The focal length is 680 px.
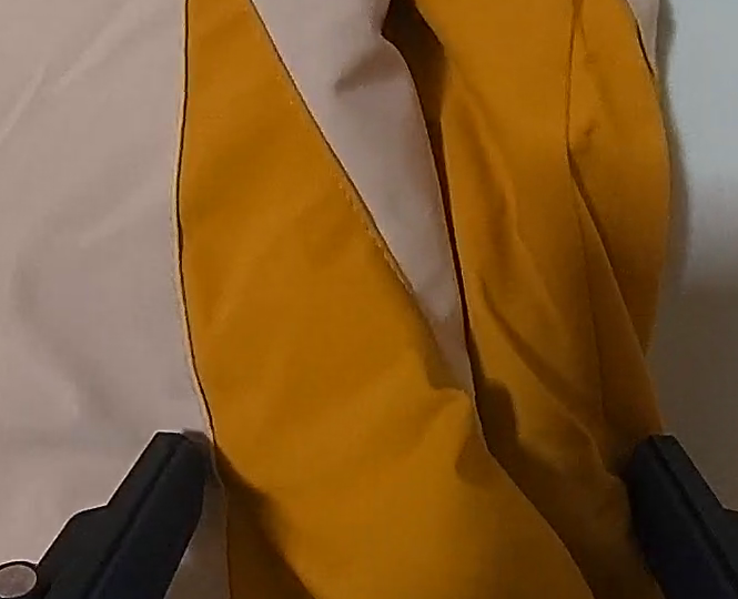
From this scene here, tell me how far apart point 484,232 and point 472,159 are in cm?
1.4

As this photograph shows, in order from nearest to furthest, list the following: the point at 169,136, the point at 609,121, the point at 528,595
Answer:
1. the point at 528,595
2. the point at 609,121
3. the point at 169,136

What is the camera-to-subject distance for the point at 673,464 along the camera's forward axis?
0.10m

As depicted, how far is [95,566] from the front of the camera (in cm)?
7.9

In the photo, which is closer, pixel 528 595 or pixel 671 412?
pixel 528 595

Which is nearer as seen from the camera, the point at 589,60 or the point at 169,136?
the point at 589,60

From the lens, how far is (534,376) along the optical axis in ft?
0.34

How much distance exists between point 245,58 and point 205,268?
40mm

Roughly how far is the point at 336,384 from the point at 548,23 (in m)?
0.07

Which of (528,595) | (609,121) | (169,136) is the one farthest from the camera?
(169,136)

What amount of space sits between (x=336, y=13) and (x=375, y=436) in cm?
7.3

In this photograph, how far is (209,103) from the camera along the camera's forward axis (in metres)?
0.13

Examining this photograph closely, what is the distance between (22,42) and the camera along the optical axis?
15.4 cm

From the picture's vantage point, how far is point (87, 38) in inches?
5.82

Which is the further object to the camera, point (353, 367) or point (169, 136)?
point (169, 136)

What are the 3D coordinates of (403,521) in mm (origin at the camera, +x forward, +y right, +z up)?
(94, 5, -32)

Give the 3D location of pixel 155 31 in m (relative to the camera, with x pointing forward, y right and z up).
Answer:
(0.140, -0.048, 0.059)

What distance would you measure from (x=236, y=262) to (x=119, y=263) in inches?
1.36

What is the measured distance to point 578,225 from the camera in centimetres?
10.8

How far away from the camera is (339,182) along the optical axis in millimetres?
112

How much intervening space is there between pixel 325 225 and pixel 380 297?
0.02 m

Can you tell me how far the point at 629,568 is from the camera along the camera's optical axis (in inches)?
3.87

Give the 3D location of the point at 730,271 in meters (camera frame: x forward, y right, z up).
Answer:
(0.128, 0.074, 0.005)
